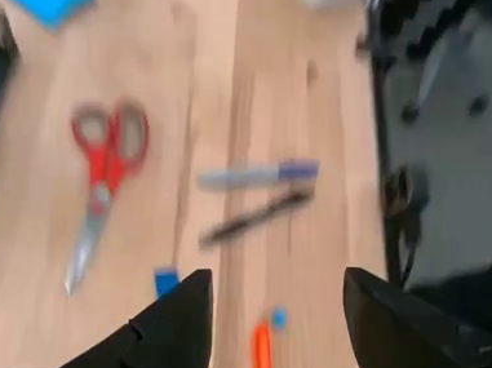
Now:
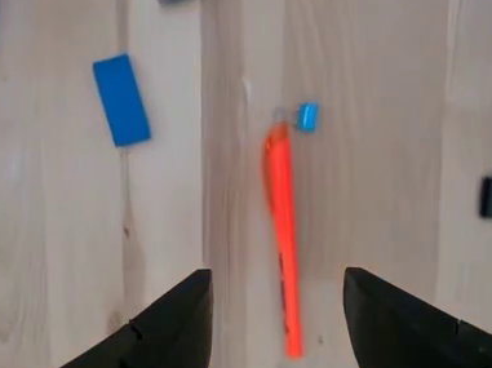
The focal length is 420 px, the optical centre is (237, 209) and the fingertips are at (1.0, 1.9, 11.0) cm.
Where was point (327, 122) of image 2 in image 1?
[291, 323]
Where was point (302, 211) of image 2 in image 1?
out of view
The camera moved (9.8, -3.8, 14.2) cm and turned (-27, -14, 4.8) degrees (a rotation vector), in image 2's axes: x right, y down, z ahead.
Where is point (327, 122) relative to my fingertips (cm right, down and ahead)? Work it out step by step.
Same point in image 1: (291, 323)
Lens distortion: small
With the camera's turn undone = (291, 323) rotated by (27, 14, -4.8) degrees = (403, 111)
Disparity in x = 403 - 327 = 76 px
Pixels from centre = 403 - 237 = 166 px
Depth = (focal length * move right - pixels from centre * move ahead) / disparity = (420 * 9.8 - 166 * 14.2) / 76 = (4116 - 2357.2) / 76 = 1758.8 / 76 = 23.1 cm
Right of the camera = (x - centre x) * depth / focal length = (327 - 237) * 23.1 / 420 = 5.0 cm
Down from the camera = (y - centre y) * depth / focal length = (122 - 209) * 23.1 / 420 = -4.8 cm
Offset = (right, down, depth) - fingertips = (5.0, -4.8, 23.1) - (1.0, 1.9, 11.0) = (4.0, -6.7, 12.1) cm
Between the fingers? no
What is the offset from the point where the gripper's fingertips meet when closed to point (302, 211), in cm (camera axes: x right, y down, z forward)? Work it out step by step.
Same point in image 1: out of view, so can't triangulate
Depth: about 24.1 cm
Right of the camera = (x - centre x) * depth / focal length = (302 - 237) * 24.1 / 420 = 3.7 cm
Down from the camera = (y - centre y) * depth / focal length = (211 - 209) * 24.1 / 420 = 0.1 cm
Offset = (right, down, depth) - fingertips = (3.7, 0.1, 24.1) - (1.0, 1.9, 11.0) = (2.7, -1.8, 13.1) cm
Between the fingers? no
